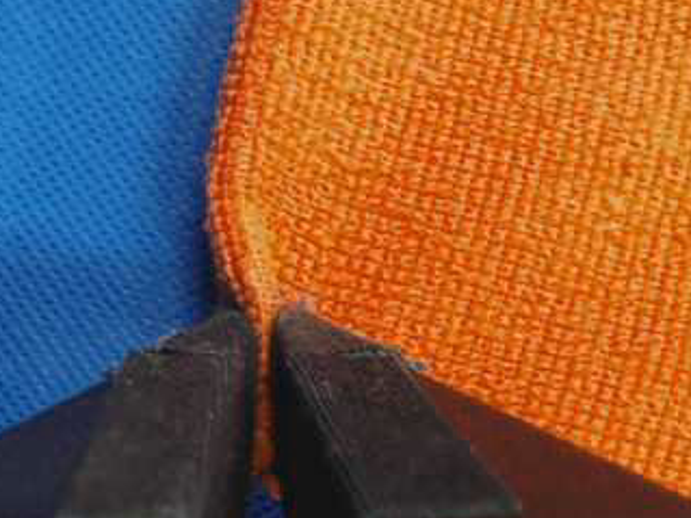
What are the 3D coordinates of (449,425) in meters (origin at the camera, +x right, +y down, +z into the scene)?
(0.009, 0.014, 0.115)

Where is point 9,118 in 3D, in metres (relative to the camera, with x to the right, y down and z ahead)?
(-0.042, -0.018, 0.168)

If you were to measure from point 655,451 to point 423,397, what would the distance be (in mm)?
53

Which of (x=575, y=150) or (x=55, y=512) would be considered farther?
(x=575, y=150)

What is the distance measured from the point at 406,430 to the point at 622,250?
6.4cm

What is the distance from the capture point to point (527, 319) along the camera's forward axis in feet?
0.546

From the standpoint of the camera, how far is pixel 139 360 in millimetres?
134

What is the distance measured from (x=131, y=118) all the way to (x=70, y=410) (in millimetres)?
63

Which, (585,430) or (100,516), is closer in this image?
(100,516)

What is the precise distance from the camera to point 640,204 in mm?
170

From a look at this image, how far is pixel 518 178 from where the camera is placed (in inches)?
6.65

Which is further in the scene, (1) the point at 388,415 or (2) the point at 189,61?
(2) the point at 189,61

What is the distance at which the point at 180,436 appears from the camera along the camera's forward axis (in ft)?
0.356

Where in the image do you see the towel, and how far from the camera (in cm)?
[577, 107], 17.1 cm

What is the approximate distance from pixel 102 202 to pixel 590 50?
6.2 cm

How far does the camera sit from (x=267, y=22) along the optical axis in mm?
167

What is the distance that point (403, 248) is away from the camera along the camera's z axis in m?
0.166

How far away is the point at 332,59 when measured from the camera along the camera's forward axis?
0.552ft
